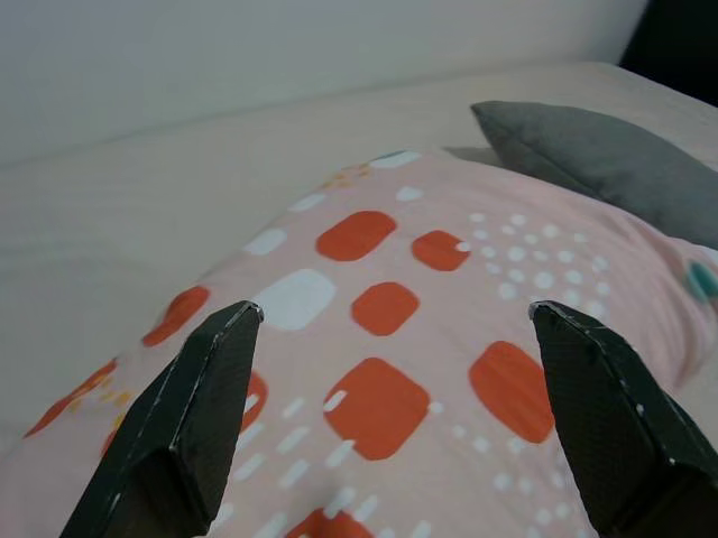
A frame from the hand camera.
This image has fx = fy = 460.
The photo places point (701, 136) at a depth of 86.6 centimetres.
Measured from the camera, point (480, 31) is 91.4 centimetres away.
The z-distance from the camera to point (571, 137) is 57.3 centimetres.
Point (236, 112) appears at a camera distance of 81.5 centimetres.
In the depth comparison of point (614, 402) and point (645, 174), the closer one is point (614, 402).
From point (571, 137) to point (631, 44) it is 78.3 centimetres.
The distance from point (645, 174) to point (236, 112) is 65.2 centimetres.
The estimated depth of point (631, 44) from the camera is 112.0 centimetres.
